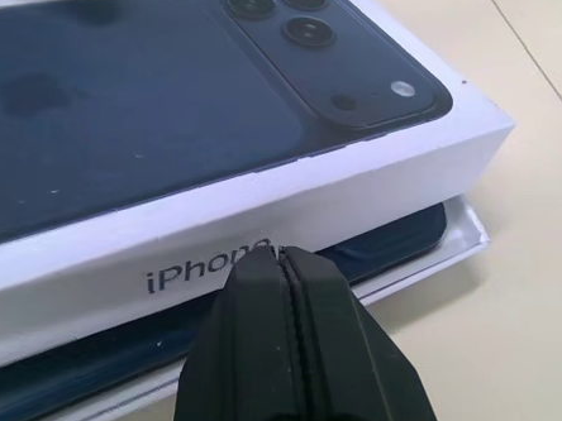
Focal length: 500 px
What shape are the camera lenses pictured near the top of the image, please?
Round
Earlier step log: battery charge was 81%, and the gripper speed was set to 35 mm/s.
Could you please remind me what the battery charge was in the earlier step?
The battery charge was 81%.
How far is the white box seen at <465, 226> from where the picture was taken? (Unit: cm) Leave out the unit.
16.6
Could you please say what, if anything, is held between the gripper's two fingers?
Nothing, the fingers are closed together
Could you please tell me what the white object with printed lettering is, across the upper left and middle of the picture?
An iPhone box lid
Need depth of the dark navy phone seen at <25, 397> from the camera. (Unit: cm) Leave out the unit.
9.3
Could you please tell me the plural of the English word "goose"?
Geese
